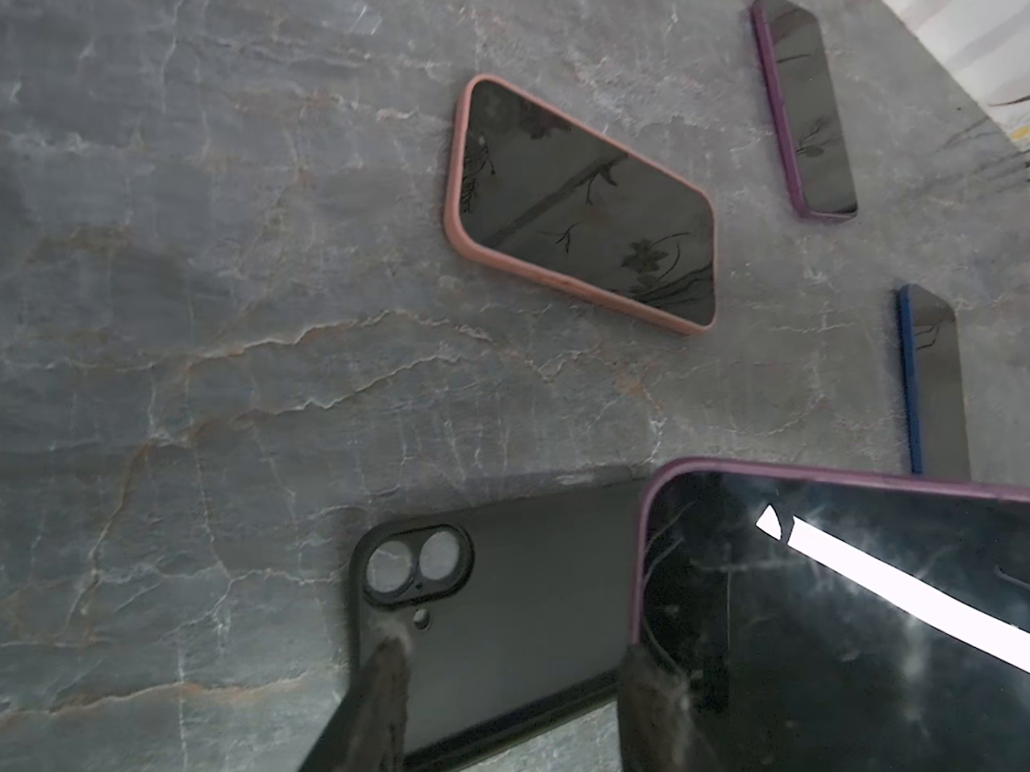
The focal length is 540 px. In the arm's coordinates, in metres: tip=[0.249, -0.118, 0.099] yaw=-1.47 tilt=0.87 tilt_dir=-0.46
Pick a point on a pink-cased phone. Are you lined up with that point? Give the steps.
Pink-cased phone: at (466, 246)
Where the gripper would land, going straight down: (354, 597)
Gap right in the picture ~ 0.033 m
Gap up in the picture ~ 0.114 m
Picture right, in the arm's axes = (cos(yaw), sin(yaw)) = (cos(-1.47), sin(-1.47)) = (0.101, -0.995)
Picture up, in the arm's axes = (-sin(yaw), cos(yaw)) = (0.995, 0.101)
Move = gap right * picture right + gap up * picture up = 0.033 * (0.101, -0.995) + 0.114 * (0.995, 0.101) = (0.117, -0.021) m
Goal = tip + move = (0.249, -0.118) + (0.117, -0.021) = (0.366, -0.139) m
Length of the move = sqrt(0.117**2 + (-0.021)**2) = 0.119 m
Lined up (within 0.02 m)? 0.119 >= 0.02, so no
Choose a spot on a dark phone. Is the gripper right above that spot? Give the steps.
Dark phone: at (515, 625)
Where the gripper would land, going straight down: (354, 597)
Gap right in the picture ~ 0.059 m
Gap up in the picture ~ -0.014 m
Picture right, in the arm's axes = (cos(yaw), sin(yaw)) = (cos(-1.47), sin(-1.47)) = (0.101, -0.995)
Picture up, in the arm's axes = (-sin(yaw), cos(yaw)) = (0.995, 0.101)
Move = gap right * picture right + gap up * picture up = 0.059 * (0.101, -0.995) + (-0.014) * (0.995, 0.101) = (-0.008, -0.060) m
Goal = tip + move = (0.249, -0.118) + (-0.008, -0.060) = (0.241, -0.178) m
Length of the move = sqrt((-0.008)**2 + (-0.060)**2) = 0.061 m
Lined up (within 0.02 m)? 0.061 >= 0.02, so no
